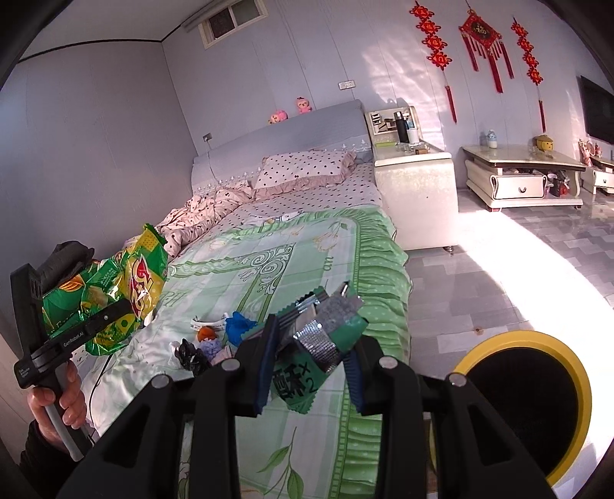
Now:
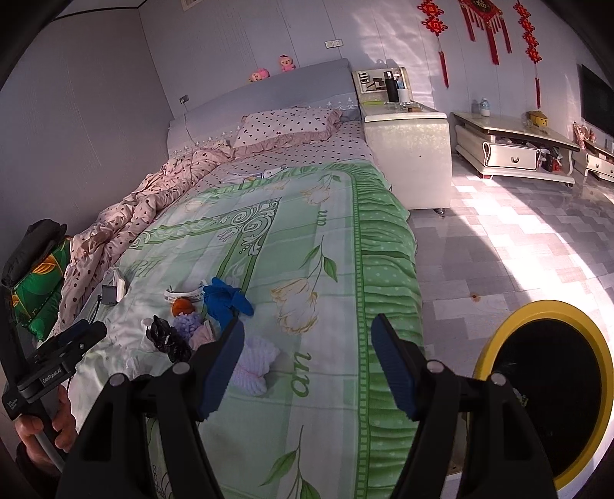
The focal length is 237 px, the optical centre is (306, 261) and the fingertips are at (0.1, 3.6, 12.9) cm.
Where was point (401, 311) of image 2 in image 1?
[385, 343]
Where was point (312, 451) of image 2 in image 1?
[301, 447]
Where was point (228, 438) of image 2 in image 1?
[239, 434]
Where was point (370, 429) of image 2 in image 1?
[348, 433]
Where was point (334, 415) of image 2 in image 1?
[320, 420]
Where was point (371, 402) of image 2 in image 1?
[351, 412]
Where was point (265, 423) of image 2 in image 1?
[267, 424]
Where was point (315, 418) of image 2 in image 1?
[306, 422]
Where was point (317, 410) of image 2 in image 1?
[308, 416]
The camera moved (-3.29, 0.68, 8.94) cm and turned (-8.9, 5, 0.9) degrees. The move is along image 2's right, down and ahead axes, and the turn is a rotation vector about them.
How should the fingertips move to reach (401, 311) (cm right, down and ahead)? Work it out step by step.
Same point in image 1: (385, 343)
Lens distortion: small
Corrected for the turn = (385, 343) rotated by (8.9, -5, -0.9) degrees = (361, 301)
Parallax in x = 361 - 401 = -40 px
Pixels from centre = 361 - 306 = 55 px
Depth = (focal length * move right - pixels from centre * move ahead) / parallax = (237 * (-3.29) - 55 * 8.94) / (-40) = (-779.73 - 491.7) / (-40) = -1271.43 / (-40) = 31.8 cm
Right of the camera ≈ 13.6 cm
Down from the camera ≈ 7.2 cm
Offset = (right, down, depth) - fingertips = (13.6, 7.2, 31.8) - (0.1, 3.6, 12.9) = (13.5, 3.6, 18.9) cm
Between the fingers? no
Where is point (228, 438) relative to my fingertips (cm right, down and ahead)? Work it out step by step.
Same point in image 1: (239, 434)
Lens distortion: too large to triangulate
Depth by eye ≈ 22.3 cm
Right of the camera ≈ -9.8 cm
Down from the camera ≈ 22.3 cm
Offset = (right, down, depth) - fingertips = (-9.8, 22.3, 22.3) - (0.1, 3.6, 12.9) = (-9.9, 18.7, 9.4) cm
Between the fingers? no
